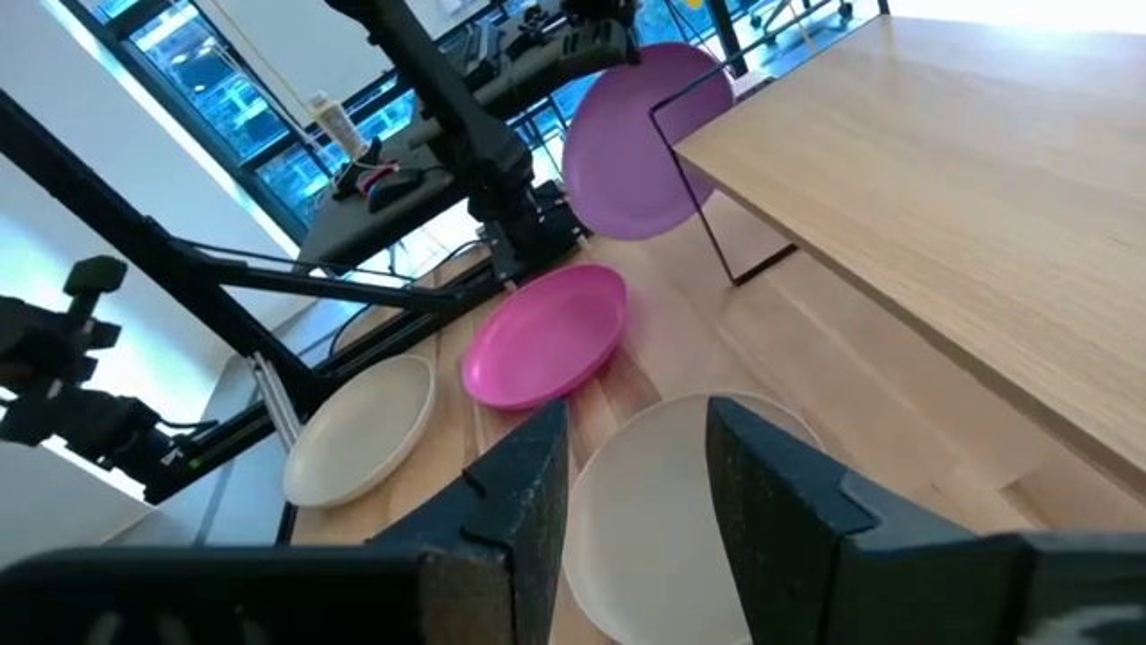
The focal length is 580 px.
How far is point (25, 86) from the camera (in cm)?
262.7
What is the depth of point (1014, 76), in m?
0.321
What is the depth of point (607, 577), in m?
0.390
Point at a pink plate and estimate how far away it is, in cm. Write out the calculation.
Position in the image: (547, 339)
Opposite edges: (471, 395), (623, 281)
Size in pixels = sqrt((623 - 471)^2 + (395 - 281)^2) = 190 px
Actual size: about 19.2 cm
Distance = focal length * actual size / size in pixels = 580 * 19.2 / 190 = 58.6 cm
